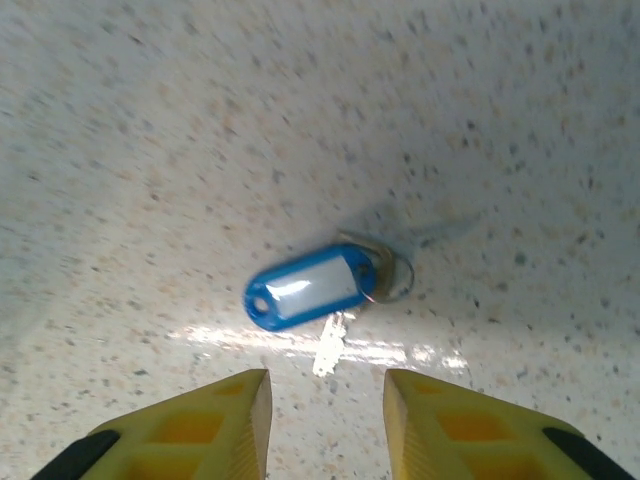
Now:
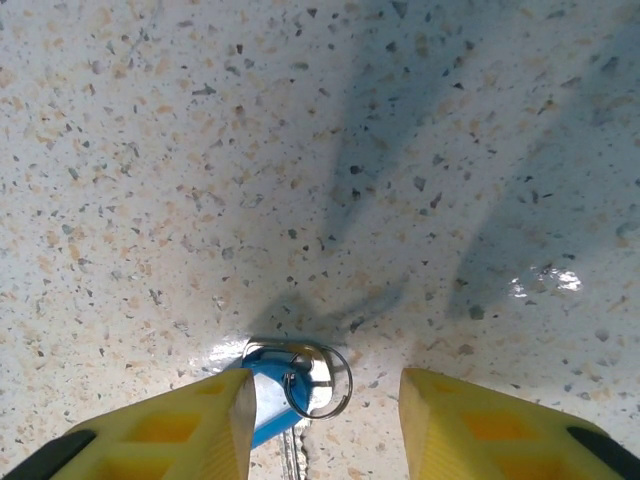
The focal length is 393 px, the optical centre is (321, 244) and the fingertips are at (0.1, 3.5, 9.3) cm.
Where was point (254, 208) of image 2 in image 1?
[386, 131]
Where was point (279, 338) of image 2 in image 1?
[364, 238]
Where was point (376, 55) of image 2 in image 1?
[516, 51]
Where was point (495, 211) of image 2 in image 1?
[560, 185]
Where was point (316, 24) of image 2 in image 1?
[483, 17]
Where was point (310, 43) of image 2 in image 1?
[474, 28]
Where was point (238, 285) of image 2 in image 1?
[348, 186]
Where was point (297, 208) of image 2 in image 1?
[418, 140]
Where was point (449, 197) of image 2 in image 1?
[530, 165]
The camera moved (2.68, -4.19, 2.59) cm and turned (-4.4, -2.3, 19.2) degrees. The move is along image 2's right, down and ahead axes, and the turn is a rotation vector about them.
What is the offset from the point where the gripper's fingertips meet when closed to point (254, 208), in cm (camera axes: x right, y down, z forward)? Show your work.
In image 1: (386, 131)
Lens distortion: small
With the camera's turn undone = (386, 131) rotated by (4.4, 2.3, -19.2) degrees = (357, 79)
Shift in y = 79 - 208 = -129 px
Pixels from centre = 79 - 244 = -165 px
Depth = (focal length * move down - pixels from centre * move ahead) / shift = (393 * (-4.19) - (-165) * 2.59) / (-129) = (-1646.67 - (-427.35)) / (-129) = -1219.32 / (-129) = 9.5 cm
Right of the camera = (x - centre x) * depth / focal length = (254 - 321) * 9.5 / 393 = -1.6 cm
Down from the camera = (y - centre y) * depth / focal length = (208 - 244) * 9.5 / 393 = -0.9 cm
Offset = (right, down, depth) - fingertips = (-1.6, -0.9, 9.5) - (0.1, 3.5, 9.3) = (-1.7, -4.4, 0.2) cm
Between the fingers? no
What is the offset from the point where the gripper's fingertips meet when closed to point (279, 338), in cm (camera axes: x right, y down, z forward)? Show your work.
In image 1: (364, 238)
Lens distortion: small
With the camera's turn undone = (364, 238) rotated by (4.4, 2.3, -19.2) degrees = (371, 192)
Shift in y = 192 - 338 = -146 px
Pixels from centre = 192 - 244 = -52 px
Depth = (focal length * move down - pixels from centre * move ahead) / shift = (393 * (-4.19) - (-52) * 2.59) / (-146) = (-1646.67 - (-134.68)) / (-146) = -1511.99 / (-146) = 10.4 cm
Right of the camera = (x - centre x) * depth / focal length = (279 - 321) * 10.4 / 393 = -1.1 cm
Down from the camera = (y - centre y) * depth / focal length = (338 - 244) * 10.4 / 393 = 2.5 cm
Offset = (right, down, depth) - fingertips = (-1.1, 2.5, 10.4) - (0.1, 3.5, 9.3) = (-1.2, -1.0, 1.1) cm
Between the fingers? maybe
